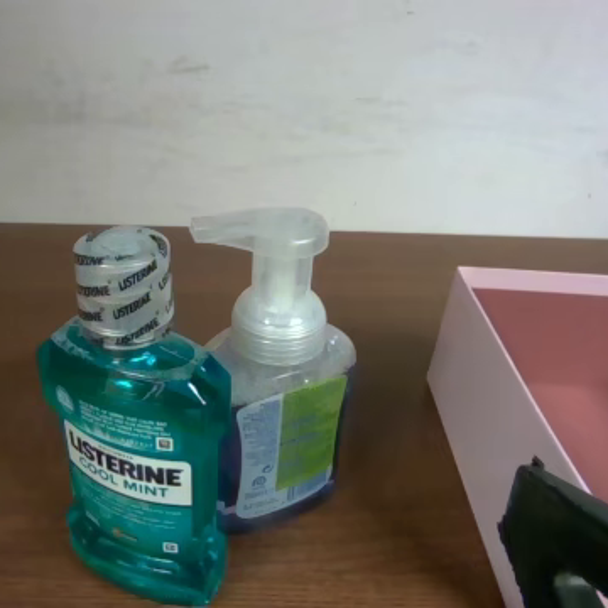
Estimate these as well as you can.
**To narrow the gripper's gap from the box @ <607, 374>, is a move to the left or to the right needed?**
right

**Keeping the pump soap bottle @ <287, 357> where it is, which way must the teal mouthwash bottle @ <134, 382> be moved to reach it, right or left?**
right

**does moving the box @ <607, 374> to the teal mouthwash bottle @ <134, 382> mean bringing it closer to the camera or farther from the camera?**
closer

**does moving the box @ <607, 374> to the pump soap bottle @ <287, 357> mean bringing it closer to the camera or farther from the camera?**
closer

